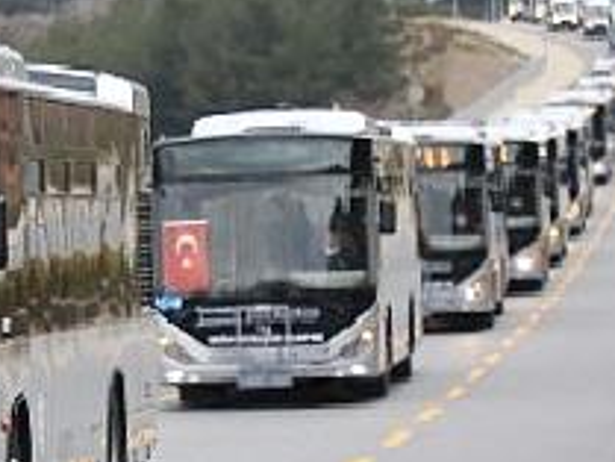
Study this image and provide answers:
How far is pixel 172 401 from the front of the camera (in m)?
44.3

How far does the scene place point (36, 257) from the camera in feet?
76.4

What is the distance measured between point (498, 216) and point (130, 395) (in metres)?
38.1

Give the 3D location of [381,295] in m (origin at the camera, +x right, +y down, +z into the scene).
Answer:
(0.81, 0.72, 42.70)

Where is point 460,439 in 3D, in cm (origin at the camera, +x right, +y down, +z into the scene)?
(138, 188, 3471)

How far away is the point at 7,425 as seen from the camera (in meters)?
21.9

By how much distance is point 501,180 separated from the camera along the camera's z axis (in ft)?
222

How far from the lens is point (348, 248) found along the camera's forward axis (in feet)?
139

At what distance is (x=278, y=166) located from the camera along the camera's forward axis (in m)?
42.5

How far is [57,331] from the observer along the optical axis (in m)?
24.0

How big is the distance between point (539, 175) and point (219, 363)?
3776cm

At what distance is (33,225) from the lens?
2322cm

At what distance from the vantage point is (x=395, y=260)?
1770 inches

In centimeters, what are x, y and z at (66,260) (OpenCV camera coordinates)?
(-154, 19, 2452)
